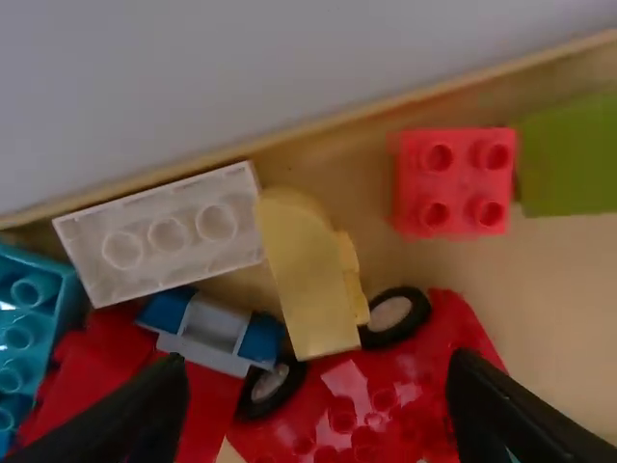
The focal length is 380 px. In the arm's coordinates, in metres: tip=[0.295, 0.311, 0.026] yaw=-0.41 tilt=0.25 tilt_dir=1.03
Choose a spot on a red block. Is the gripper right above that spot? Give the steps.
Red block: pixel (455, 181)
Where the gripper would land: (316, 337)
Gap right in the image ≈ 0.042 m
Gap up in the image ≈ 0.046 m
Image right, in the arm's axes = (cos(yaw), sin(yaw)) = (cos(-0.41), sin(-0.41)) = (0.917, -0.399)
Image up, in the arm's axes = (-sin(yaw), cos(yaw)) = (0.399, 0.917)
Move = gap right × image right + gap up × image up = 0.042 × (0.917, -0.399) + 0.046 × (0.399, 0.917) = (0.057, 0.025) m
New position = tip + move = (0.295, 0.311) + (0.057, 0.025) = (0.352, 0.336) m
Distance to move = √(0.057² + 0.025²) = 0.062 m
Lined up (within 0.02 m)? 0.062 ≥ 0.02, so no
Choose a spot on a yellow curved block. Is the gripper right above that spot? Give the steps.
Yellow curved block: pixel (306, 275)
Where the gripper would land: (316, 337)
Gap right in the image ≈ -0.003 m
Gap up in the image ≈ 0.019 m
Image right, in the arm's axes = (cos(yaw), sin(yaw)) = (cos(-0.41), sin(-0.41)) = (0.917, -0.399)
Image up, in the arm's axes = (-sin(yaw), cos(yaw)) = (0.399, 0.917)
Move = gap right × image right + gap up × image up = -0.003 × (0.917, -0.399) + 0.019 × (0.399, 0.917) = (0.005, 0.019) m
New position = tip + move = (0.295, 0.311) + (0.005, 0.019) = (0.300, 0.330) m
Distance to move = √(0.005² + 0.019²) = 0.01965 m
Lined up (within 0.02 m)? 0.01965 < 0.02, so yes
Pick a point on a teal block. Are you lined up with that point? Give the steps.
Teal block: pixel (30, 328)
Where the gripper would land: (316, 337)
Gap right in the image ≈ -0.092 m
Gap up in the image ≈ -0.001 m
Image right, in the arm's axes = (cos(yaw), sin(yaw)) = (cos(-0.41), sin(-0.41)) = (0.917, -0.399)
Image up, in the arm's axes = (-sin(yaw), cos(yaw)) = (0.399, 0.917)
Move = gap right × image right + gap up × image up = -0.092 × (0.917, -0.399) + (-0.001) × (0.399, 0.917) = (-0.085, 0.036) m
New position = tip + move = (0.295, 0.311) + (-0.085, 0.036) = (0.210, 0.347) m
Distance to move = √((-0.085)² + 0.036²) = 0.092 m
Lined up (within 0.02 m)? 0.092 ≥ 0.02, so no
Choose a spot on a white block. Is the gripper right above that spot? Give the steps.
White block: pixel (163, 232)
Where the gripper would land: (316, 337)
Gap right in the image ≈ -0.050 m
Gap up in the image ≈ 0.028 m
Image right, in the arm's axes = (cos(yaw), sin(yaw)) = (cos(-0.41), sin(-0.41)) = (0.917, -0.399)
Image up, in the arm's axes = (-sin(yaw), cos(yaw)) = (0.399, 0.917)
Move = gap right × image right + gap up × image up = -0.050 × (0.917, -0.399) + 0.028 × (0.399, 0.917) = (-0.035, 0.046) m
New position = tip + move = (0.295, 0.311) + (-0.035, 0.046) = (0.260, 0.357) m
Distance to move = √((-0.035)² + 0.046²) = 0.058 m
Lined up (within 0.02 m)? 0.058 ≥ 0.02, so no
